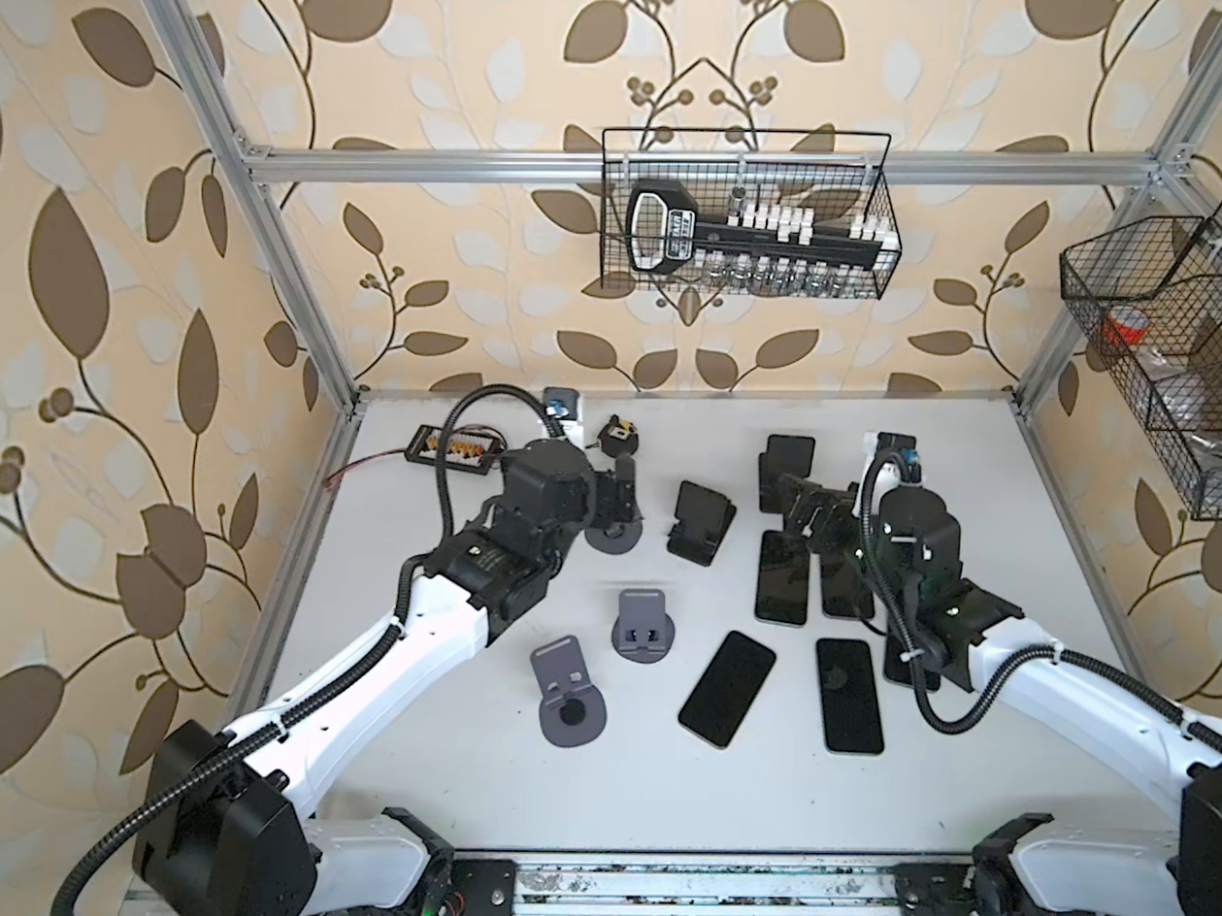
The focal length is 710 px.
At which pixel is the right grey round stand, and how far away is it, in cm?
(643, 632), 90.0 cm
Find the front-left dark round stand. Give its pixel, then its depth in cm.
(573, 710), 87.7 cm
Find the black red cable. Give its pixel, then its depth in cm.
(375, 456), 114.9 cm
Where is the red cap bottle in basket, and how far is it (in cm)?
(1129, 322), 89.3 cm
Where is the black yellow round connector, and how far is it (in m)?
(614, 429), 1.147 m
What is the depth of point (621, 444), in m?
1.14
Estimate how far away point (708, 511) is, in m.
0.98
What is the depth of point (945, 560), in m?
0.61
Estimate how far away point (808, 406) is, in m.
1.23
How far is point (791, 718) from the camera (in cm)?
87.9
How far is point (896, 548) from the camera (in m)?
0.63
